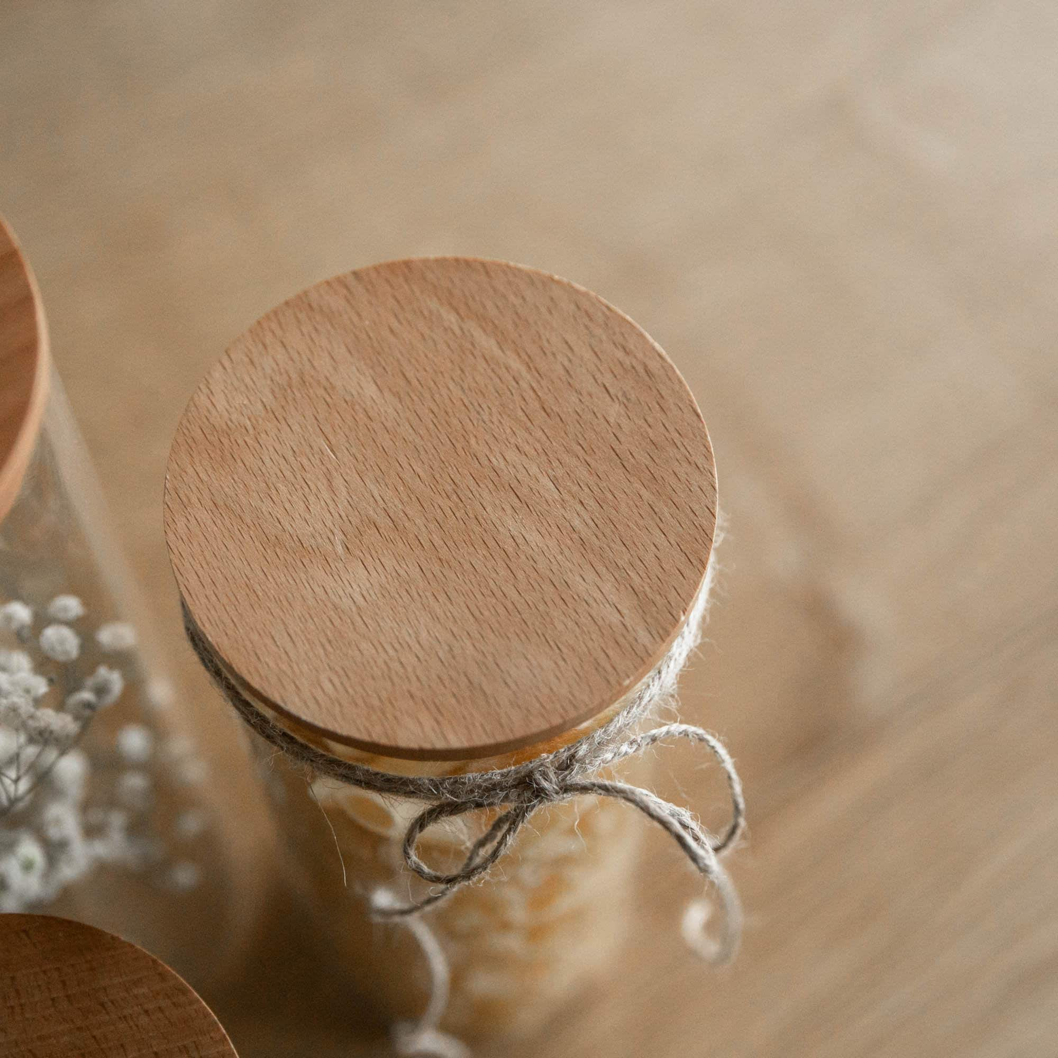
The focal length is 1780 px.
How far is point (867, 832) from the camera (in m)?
0.414
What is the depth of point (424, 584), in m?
0.282
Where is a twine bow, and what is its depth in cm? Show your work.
Position in the image: (539, 788)
Edge pixels: (209, 674), (742, 822)
Size in pixels = sqrt((742 - 209)^2 + (822 - 674)^2) = 553 px
Physical size: about 9.0 cm
Depth = focal length * physical size / size in pixels = 1780 * 9.0 / 553 = 29.0 cm
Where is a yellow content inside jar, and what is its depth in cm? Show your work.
Position in the image: (483, 918)
Edge pixels: (283, 829), (620, 937)
Size in pixels = sqrt((620 - 283)^2 + (937 - 829)^2) = 354 px
Physical size: about 6.8 cm
Depth = focal length * physical size / size in pixels = 1780 * 6.8 / 354 = 34.2 cm
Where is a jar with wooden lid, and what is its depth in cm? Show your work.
Position in the image: (445, 596)
Edge pixels: (424, 263), (472, 1036)
Size in pixels = sqrt((472 - 424)^2 + (1036 - 263)^2) = 774 px
Physical size: about 12.6 cm
Depth = focal length * physical size / size in pixels = 1780 * 12.6 / 774 = 29.0 cm
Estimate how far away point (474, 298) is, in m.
0.308
